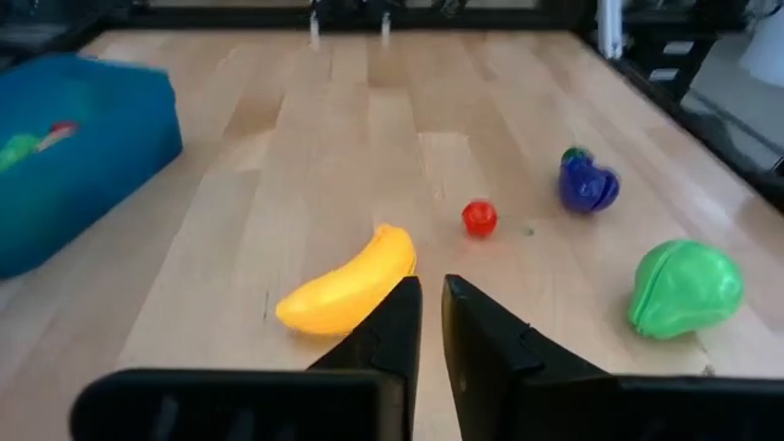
**Gripper needs to go left or right to reach the curved yellow plastic banana?**
Left

**How far left or right should I steer the arm to line up with the red cherry located at (480, 216)? No need to be exact.**
Right by 48 mm

**How far forward is the red cherry located at (480, 216), measured from the fingertips along where the gripper points? No need to be exact.**
165 mm

**Forward distance along the approach axis, fingertips to the curved yellow plastic banana? No need to be exact.**
87 mm

